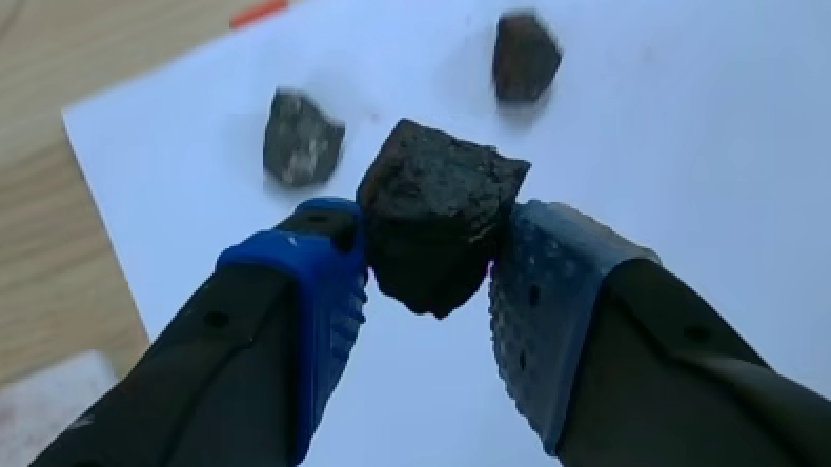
Q: Before I do anything, I need to know how wide the dark grey mineral chunk @ <303, 139> is. [m]
A: approx. 0.021 m
Q: Depth-wise, the dark angular mineral @ <436, 194> or the dark grey mineral chunk @ <303, 139>: which comes first?
A: the dark angular mineral
Q: I want to know how far the dark grey mineral chunk @ <303, 139> is from the dark angular mineral @ <436, 194>. [m]
A: approx. 0.121 m
